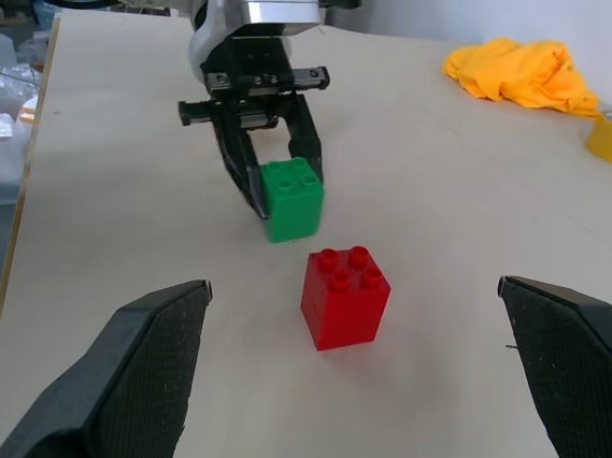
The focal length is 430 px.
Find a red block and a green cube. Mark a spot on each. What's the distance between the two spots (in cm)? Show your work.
Red block: pixel (347, 290), depth ≈ 18.6 cm
Green cube: pixel (293, 188), depth ≈ 25.4 cm
Difference in the image plane ≈ 6.4 cm
Depth difference = 25.4 − 18.6 = 6.8 cm
Straight-line distance = √(difference in the image plane² + depth difference²) = √(6.4² + 6.8²) = 9.3 cm
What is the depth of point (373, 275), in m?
0.20
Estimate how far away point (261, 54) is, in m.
0.26
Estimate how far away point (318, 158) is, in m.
0.29
